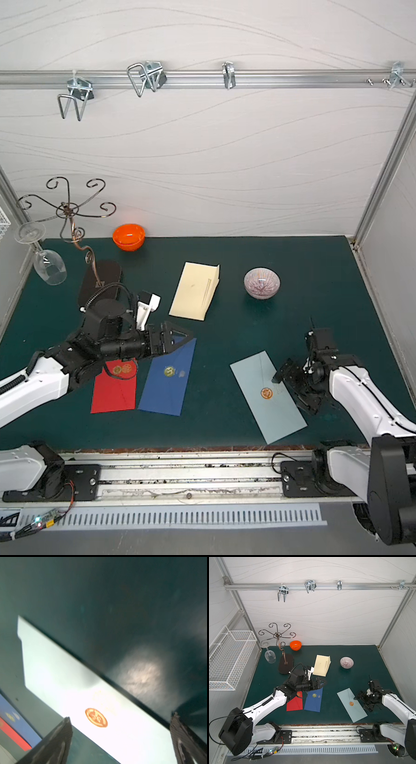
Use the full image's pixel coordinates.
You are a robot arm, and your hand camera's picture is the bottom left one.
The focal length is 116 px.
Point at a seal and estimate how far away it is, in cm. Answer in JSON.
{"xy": [96, 717], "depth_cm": 13.9}
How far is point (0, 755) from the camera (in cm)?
51.5
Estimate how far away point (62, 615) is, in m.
0.093
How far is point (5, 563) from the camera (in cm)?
9.3
